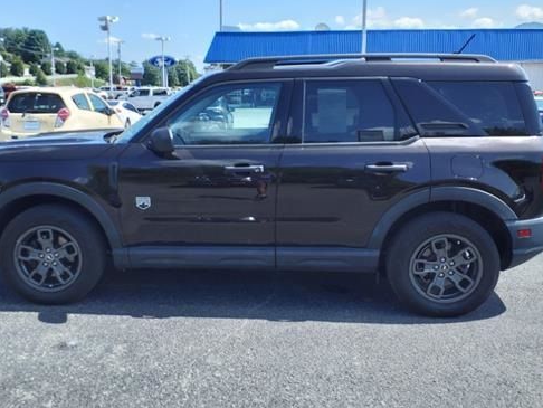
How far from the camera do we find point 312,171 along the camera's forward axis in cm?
365

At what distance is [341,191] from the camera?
3671mm

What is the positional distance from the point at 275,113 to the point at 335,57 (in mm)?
794

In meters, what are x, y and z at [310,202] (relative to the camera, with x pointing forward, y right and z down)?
(3.69, 0.28, -0.01)

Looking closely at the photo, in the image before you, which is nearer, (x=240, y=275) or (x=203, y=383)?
(x=203, y=383)

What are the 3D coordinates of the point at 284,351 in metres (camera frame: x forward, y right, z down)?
(3.30, 0.08, 0.95)

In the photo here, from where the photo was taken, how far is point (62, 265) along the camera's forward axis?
3928 millimetres

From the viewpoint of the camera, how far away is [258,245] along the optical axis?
3.79 m

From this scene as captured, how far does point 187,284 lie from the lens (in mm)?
4407

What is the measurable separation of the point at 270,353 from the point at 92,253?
160 centimetres

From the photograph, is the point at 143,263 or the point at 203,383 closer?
the point at 203,383

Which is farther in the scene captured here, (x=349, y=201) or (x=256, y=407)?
(x=349, y=201)

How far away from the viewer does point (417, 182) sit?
12.0ft

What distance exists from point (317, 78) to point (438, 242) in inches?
58.7

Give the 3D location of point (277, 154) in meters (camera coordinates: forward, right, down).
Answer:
(3.68, 0.04, -0.36)

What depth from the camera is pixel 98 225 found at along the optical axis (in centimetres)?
392

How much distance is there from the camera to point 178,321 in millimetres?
3708

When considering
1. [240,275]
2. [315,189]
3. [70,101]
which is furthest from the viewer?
[70,101]

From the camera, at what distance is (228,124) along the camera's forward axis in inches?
149

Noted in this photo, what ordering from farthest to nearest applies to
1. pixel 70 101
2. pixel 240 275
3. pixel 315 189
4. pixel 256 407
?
pixel 70 101, pixel 240 275, pixel 315 189, pixel 256 407

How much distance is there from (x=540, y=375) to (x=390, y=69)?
2.22 metres

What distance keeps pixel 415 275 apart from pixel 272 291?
3.83ft

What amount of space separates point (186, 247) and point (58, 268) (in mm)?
1041
